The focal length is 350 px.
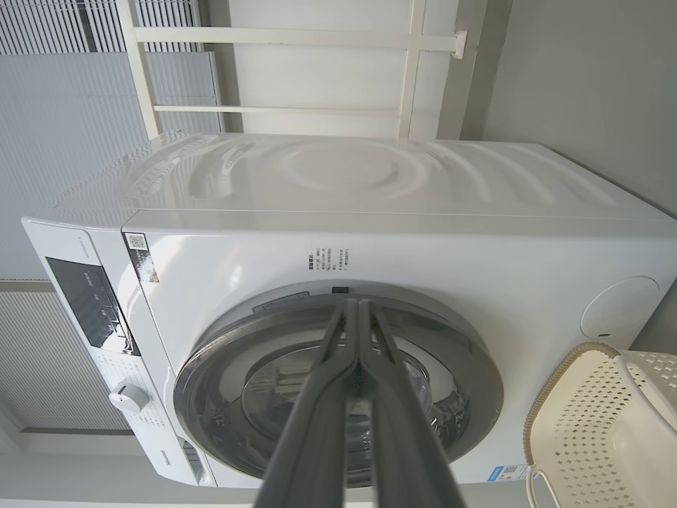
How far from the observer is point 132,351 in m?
0.48

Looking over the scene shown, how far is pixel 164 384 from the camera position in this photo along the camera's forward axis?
0.51m

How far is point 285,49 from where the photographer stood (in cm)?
99.5

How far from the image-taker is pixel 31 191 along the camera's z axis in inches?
46.80

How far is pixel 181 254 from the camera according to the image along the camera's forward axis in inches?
15.26

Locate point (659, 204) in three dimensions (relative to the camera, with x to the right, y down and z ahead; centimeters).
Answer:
(44.2, -6.7, 44.7)

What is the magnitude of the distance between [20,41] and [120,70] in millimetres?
291

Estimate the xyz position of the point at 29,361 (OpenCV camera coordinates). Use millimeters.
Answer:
(-1437, 501, 1583)

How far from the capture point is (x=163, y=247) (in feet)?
1.26

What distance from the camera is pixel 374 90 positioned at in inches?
41.17

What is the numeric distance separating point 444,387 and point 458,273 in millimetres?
178

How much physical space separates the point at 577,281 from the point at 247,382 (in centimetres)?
44.9

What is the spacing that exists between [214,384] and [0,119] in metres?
1.25

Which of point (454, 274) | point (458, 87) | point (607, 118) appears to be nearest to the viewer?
point (454, 274)

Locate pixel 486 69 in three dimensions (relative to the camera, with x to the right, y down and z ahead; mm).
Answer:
(398, -497, 902)

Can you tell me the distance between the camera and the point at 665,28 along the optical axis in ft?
1.42

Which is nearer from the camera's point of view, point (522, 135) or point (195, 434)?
point (195, 434)

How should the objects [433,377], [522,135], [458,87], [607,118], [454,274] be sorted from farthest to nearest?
[458,87] > [522,135] > [607,118] > [433,377] > [454,274]

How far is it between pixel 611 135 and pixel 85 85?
133.4 centimetres

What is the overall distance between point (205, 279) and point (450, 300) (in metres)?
0.29

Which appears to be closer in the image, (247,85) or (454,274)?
(454,274)

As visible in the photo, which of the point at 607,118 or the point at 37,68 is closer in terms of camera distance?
the point at 607,118

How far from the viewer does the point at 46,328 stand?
1481 millimetres
